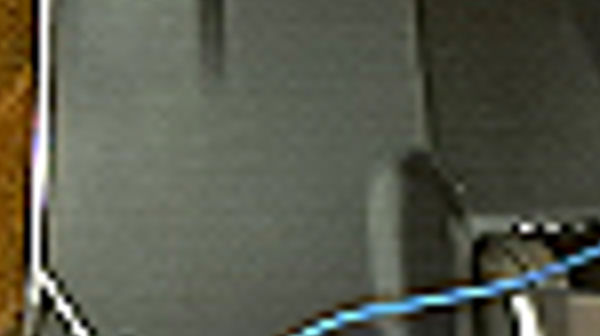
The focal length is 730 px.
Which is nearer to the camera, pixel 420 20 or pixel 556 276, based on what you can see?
pixel 556 276

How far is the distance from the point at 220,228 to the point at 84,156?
8.5 centimetres

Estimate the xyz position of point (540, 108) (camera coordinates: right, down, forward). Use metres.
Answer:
(0.171, -0.043, 0.505)

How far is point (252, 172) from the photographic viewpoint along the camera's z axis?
42.3 centimetres

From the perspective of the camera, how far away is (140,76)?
42.5 cm

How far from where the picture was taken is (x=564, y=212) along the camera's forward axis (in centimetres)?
48.7

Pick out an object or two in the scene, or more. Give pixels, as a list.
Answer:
- thin blue cable [484,292]

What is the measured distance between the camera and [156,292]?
0.405 m

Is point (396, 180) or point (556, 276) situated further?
point (396, 180)

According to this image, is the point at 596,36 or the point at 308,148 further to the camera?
the point at 596,36

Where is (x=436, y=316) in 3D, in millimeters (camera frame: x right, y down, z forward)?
(77, 83, 405)

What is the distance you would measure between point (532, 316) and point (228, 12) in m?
0.247

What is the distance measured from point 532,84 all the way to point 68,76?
0.309 metres

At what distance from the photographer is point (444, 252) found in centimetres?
41.6

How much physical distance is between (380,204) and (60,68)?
0.649 ft

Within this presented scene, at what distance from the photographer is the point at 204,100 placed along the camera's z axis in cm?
42.8

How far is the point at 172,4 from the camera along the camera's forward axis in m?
0.435

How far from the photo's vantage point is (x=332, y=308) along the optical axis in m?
0.411
